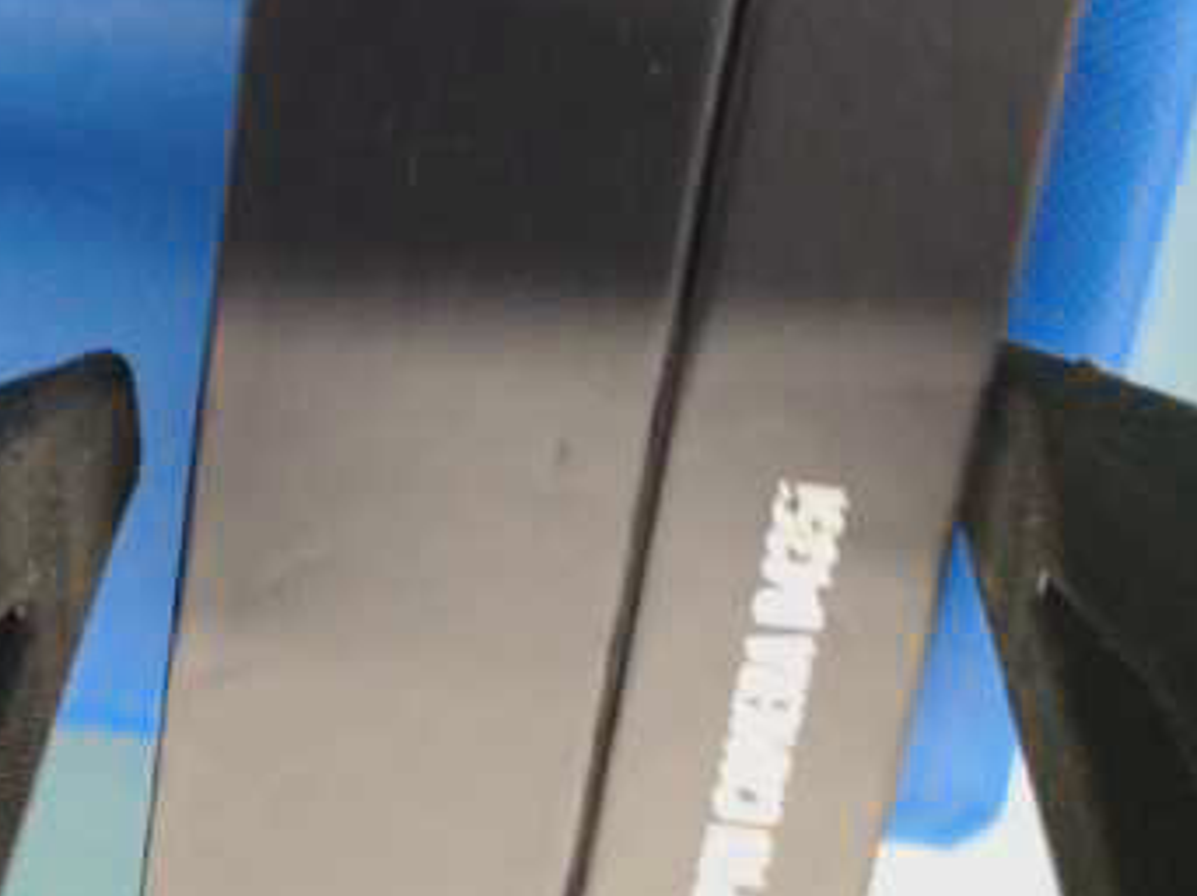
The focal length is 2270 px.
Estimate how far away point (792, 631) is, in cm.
15.7
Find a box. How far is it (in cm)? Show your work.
Position in the image: (631, 334)
Opposite edges: (222, 257), (997, 351)
Size in pixels = √((997 - 222)² + (351 - 257)²) = 781 px
Actual size ≈ 5.1 cm
Distance from the camera = focal length · actual size / size in pixels = 2270 · 5.1 / 781 = 14.8 cm
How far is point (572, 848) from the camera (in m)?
0.163
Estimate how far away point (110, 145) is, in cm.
23.6
